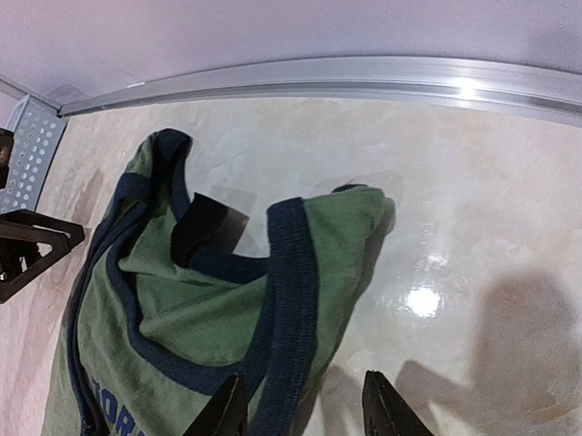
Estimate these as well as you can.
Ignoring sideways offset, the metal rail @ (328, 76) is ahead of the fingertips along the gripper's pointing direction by 5.9 in.
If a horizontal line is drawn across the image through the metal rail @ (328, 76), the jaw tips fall below it.
